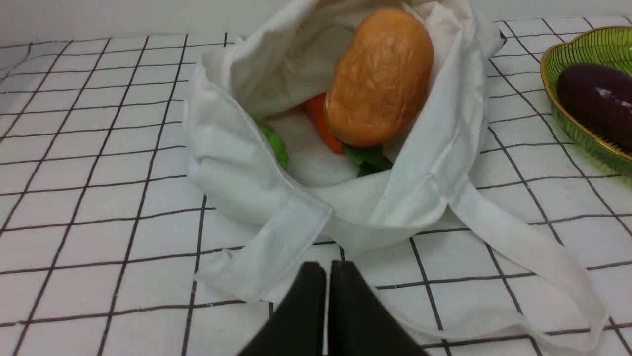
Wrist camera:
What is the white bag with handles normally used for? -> It is normally used for carrying groceries or other items.
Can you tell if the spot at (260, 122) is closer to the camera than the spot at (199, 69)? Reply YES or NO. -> NO
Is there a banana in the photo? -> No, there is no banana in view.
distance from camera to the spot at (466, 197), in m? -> 0.302 metres, roughly.
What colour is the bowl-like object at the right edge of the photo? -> Green
